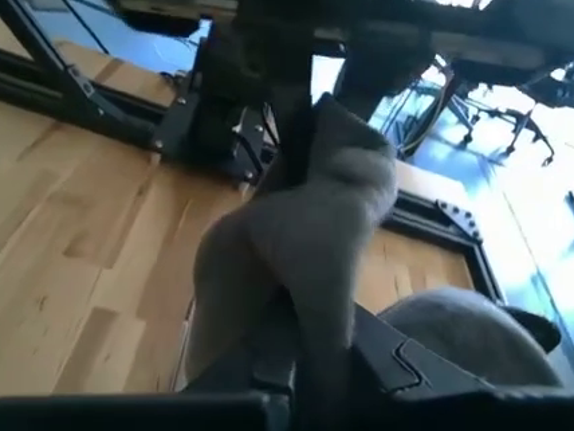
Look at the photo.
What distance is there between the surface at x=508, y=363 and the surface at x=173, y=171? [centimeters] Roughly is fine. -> 41 cm.
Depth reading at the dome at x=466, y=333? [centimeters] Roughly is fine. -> 23 cm.
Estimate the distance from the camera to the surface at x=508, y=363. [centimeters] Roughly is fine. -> 22 cm.
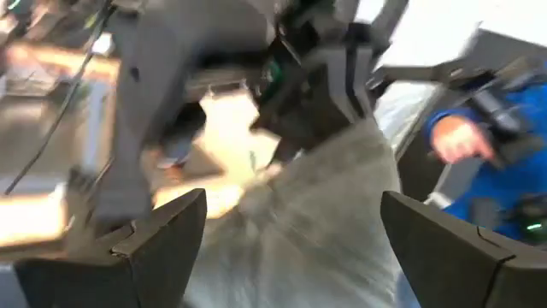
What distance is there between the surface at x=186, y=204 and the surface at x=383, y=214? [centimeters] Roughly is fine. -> 7 cm.
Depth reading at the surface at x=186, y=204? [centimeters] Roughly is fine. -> 9 cm.
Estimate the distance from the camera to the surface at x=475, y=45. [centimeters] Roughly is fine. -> 189 cm.
